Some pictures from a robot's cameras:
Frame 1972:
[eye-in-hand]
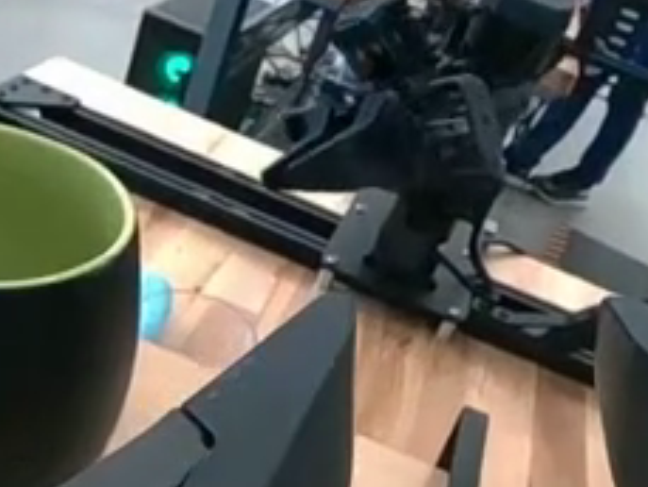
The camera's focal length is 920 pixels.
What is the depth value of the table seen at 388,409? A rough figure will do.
Roughly 25 inches
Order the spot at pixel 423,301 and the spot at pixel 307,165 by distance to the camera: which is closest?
The spot at pixel 307,165
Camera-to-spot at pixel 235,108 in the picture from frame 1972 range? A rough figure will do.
Roughly 92 inches
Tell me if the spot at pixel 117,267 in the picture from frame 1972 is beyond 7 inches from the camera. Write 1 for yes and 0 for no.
1
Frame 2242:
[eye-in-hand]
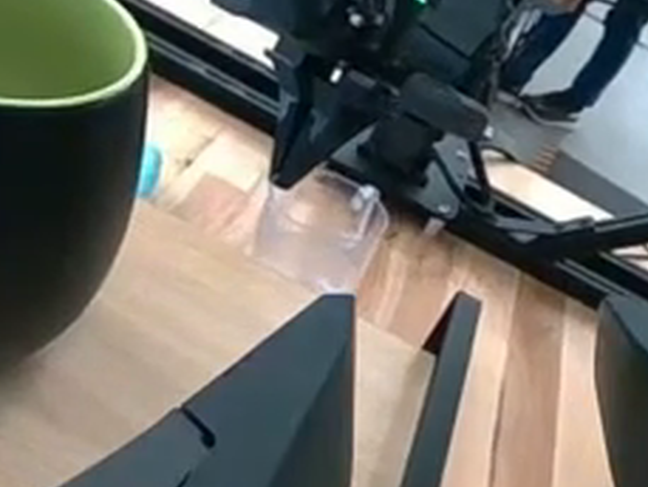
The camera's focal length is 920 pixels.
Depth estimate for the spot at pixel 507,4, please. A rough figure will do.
Roughly 20 inches
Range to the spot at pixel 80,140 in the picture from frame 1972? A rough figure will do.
Roughly 32 inches
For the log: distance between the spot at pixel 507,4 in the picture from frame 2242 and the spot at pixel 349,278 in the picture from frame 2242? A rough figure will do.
Roughly 9 inches
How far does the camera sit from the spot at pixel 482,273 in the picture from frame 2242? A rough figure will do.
Roughly 29 inches
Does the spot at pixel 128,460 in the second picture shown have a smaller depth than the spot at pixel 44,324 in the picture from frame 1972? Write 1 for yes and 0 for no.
1
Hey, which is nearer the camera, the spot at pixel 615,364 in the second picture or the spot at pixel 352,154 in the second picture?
The spot at pixel 615,364 in the second picture
